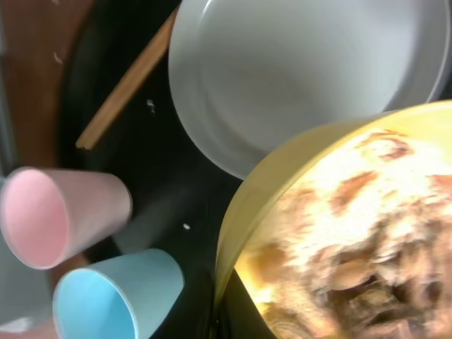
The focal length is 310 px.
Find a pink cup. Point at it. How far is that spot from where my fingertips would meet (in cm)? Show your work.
Where the fingertips would meet: at (213, 280), depth ≈ 9.5 cm
Pink cup: at (50, 212), depth ≈ 26.5 cm
Forward = object depth - fingertip depth = 26.5 - 9.5 = 17.0 cm
Right of the fingertips ≈ -14.2 cm
Down from the fingertips ≈ 0.3 cm
Distance = √(forward² + right² + down²) = √(17.0² + (-14.2)² + 0.3²) = 22.2 cm
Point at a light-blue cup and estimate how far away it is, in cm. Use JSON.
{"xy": [146, 281], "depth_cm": 22.8}
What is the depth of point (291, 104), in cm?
22.8
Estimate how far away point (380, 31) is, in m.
0.20
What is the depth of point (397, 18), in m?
0.19
